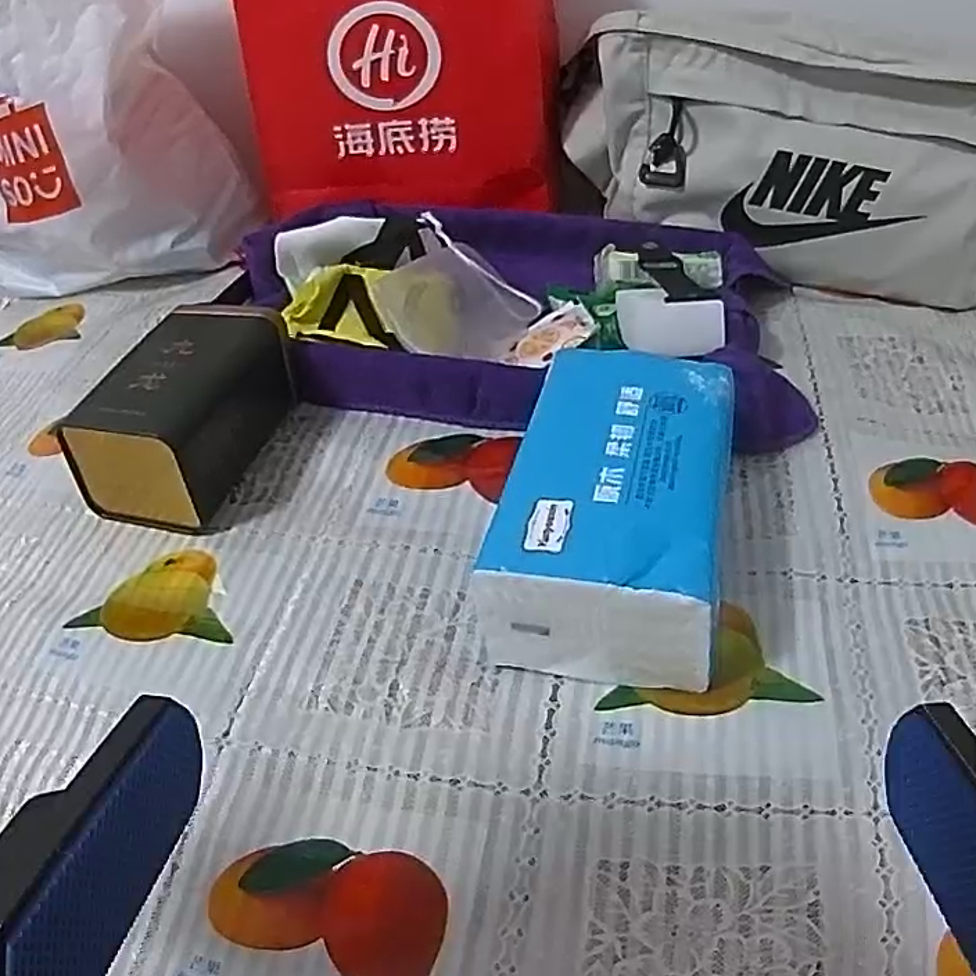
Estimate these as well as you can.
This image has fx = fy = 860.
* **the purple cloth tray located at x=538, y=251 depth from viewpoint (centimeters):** 61.1
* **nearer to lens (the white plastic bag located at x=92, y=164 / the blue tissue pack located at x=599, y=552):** blue tissue pack
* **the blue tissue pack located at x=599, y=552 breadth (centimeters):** 8.4
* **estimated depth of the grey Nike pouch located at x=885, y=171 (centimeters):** 52.7
